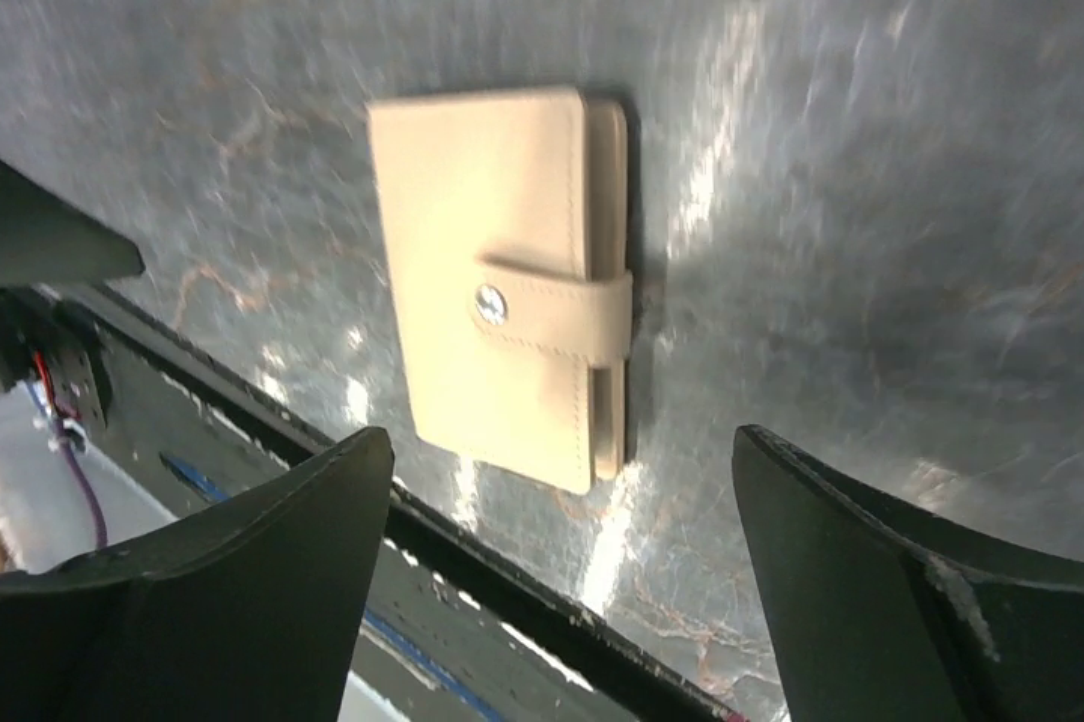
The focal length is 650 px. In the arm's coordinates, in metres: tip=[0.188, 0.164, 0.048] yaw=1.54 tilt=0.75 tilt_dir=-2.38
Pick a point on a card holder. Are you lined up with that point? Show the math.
Card holder: pixel (502, 164)
Spot straight below the gripper: (630, 388)
Gap right in the picture: about -0.032 m
Gap up in the picture: about 0.057 m
Picture right, in the arm's axes = (cos(yaw), sin(yaw)) = (cos(1.54), sin(1.54)) = (0.031, 1.000)
Picture up, in the arm's axes = (-sin(yaw), cos(yaw)) = (-1.000, 0.031)
Move = gap right * picture right + gap up * picture up = -0.032 * (0.031, 1.000) + 0.057 * (-1.000, 0.031) = (-0.058, -0.030) m
Target = tip + move = (0.188, 0.164) + (-0.058, -0.030) = (0.130, 0.134) m
Distance to move = sqrt((-0.058)^2 + (-0.030)^2) = 0.065 m
Lined up (within 0.02 m)? 0.065 >= 0.02, so no
